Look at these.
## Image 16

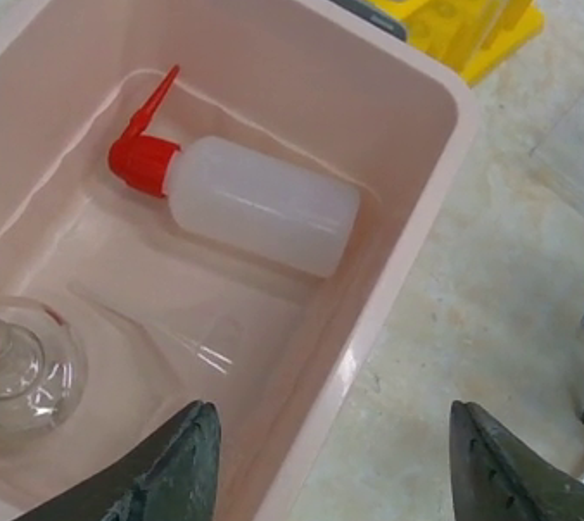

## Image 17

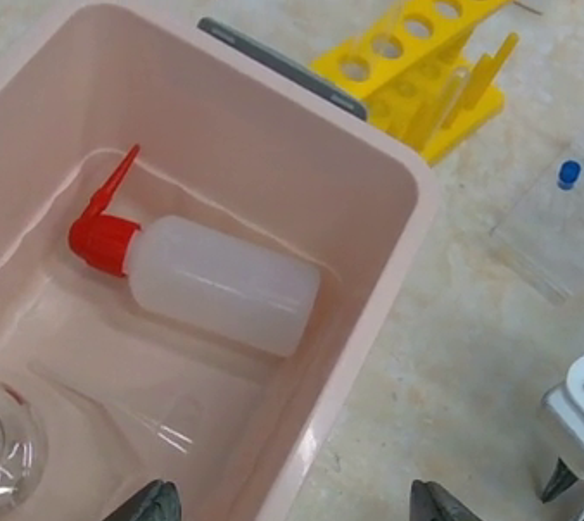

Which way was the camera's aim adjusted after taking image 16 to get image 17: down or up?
up
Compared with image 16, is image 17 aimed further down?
no
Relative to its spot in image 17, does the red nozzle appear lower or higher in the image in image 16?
higher
